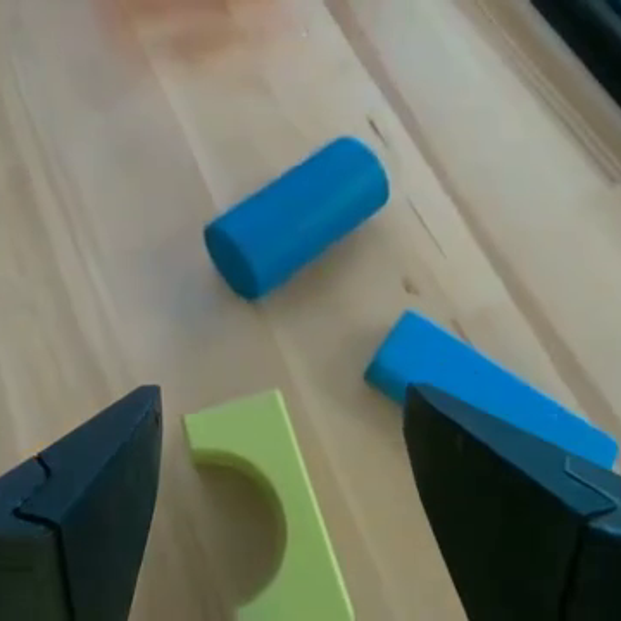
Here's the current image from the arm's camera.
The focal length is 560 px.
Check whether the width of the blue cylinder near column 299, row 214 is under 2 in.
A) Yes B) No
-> A)
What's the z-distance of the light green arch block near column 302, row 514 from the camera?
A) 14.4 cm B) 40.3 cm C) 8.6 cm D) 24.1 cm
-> A)
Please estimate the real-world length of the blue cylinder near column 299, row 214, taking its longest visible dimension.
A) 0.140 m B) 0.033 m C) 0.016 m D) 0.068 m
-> D)
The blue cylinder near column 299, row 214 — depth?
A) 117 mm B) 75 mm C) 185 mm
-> C)
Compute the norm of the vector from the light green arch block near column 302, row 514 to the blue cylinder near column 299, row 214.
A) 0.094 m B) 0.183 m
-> A)
